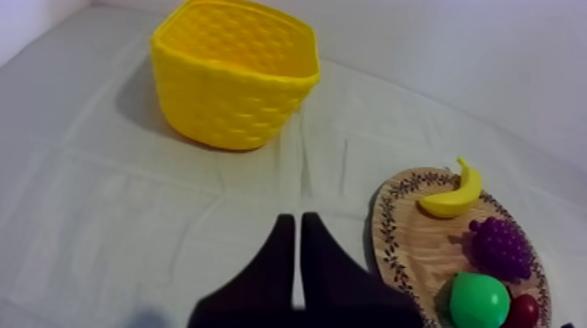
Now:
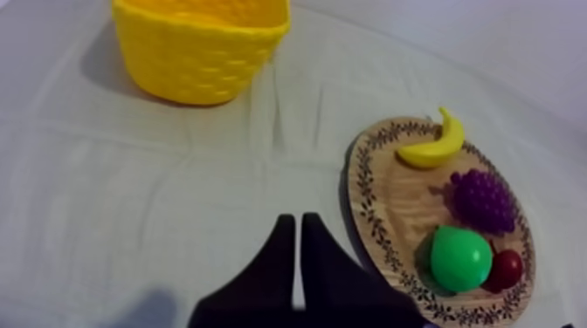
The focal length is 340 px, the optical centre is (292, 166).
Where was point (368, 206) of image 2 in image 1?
[391, 252]
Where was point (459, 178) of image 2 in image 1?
[478, 226]
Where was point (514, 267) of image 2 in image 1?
[531, 311]
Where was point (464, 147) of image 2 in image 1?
[481, 197]
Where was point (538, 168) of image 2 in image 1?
[554, 216]
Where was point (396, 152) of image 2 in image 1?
[417, 201]
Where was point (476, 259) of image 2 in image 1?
[494, 302]
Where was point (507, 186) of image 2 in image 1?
[523, 234]
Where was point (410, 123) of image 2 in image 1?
[430, 174]
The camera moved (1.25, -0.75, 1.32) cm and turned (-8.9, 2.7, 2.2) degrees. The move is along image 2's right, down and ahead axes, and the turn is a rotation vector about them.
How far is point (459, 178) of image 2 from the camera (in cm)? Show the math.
Same point in image 1: (478, 226)
Lens distortion: too large to triangulate
Depth by eye ~ 40.9 cm
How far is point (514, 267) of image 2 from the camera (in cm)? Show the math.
Same point in image 1: (531, 311)
Lens distortion: too large to triangulate
Depth by eye ~ 31.9 cm
